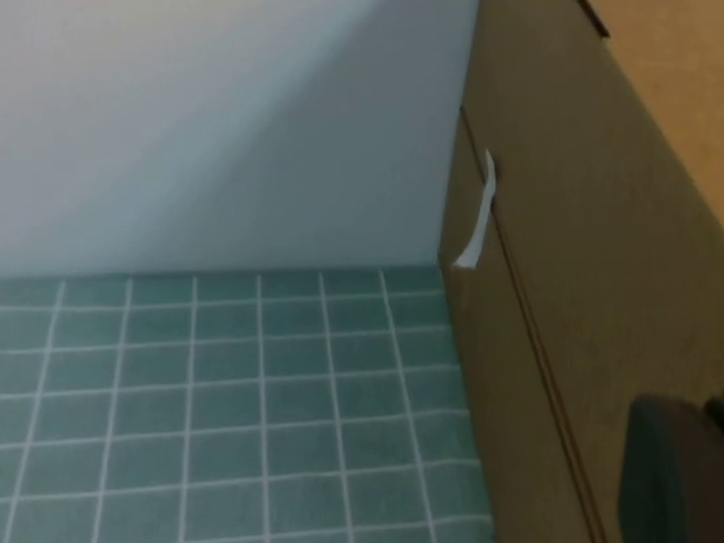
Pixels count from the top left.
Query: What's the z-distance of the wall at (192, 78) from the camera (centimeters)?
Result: 56.9 centimeters
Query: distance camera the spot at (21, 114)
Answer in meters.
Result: 0.581 meters
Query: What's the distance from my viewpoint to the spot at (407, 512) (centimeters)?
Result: 51.8 centimeters
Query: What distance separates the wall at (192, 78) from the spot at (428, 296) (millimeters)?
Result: 246 millimeters
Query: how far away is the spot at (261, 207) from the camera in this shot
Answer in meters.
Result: 0.645 meters
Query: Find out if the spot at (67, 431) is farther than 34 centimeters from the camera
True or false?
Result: true
